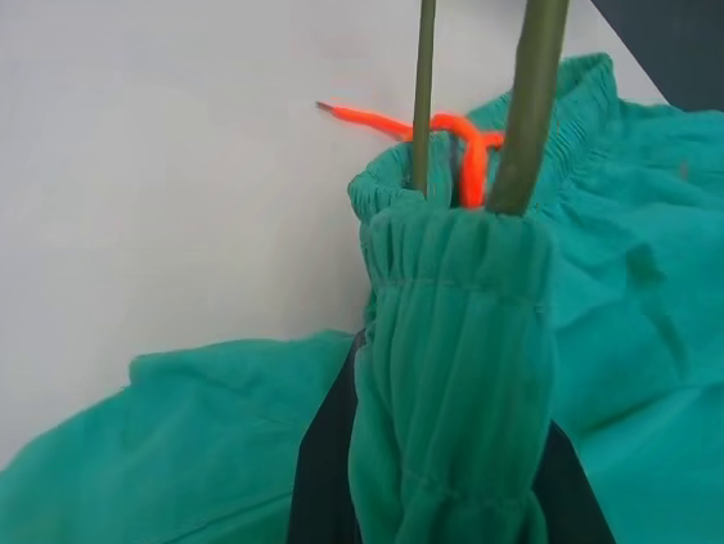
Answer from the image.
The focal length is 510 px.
Query: Check: the waistband at (x=457, y=311) nearer than 30 millimetres to camera? Answer in JSON.
Result: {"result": false}
Query: If I'm looking through this camera, how far away is the spot at (x=120, y=462) (millimetres)? Answer in JSON.
Result: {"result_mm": 133}
Query: If I'm looking through this camera, how far away is the spot at (x=327, y=425) (millimetres)? Answer in JSON.
Result: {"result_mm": 67}
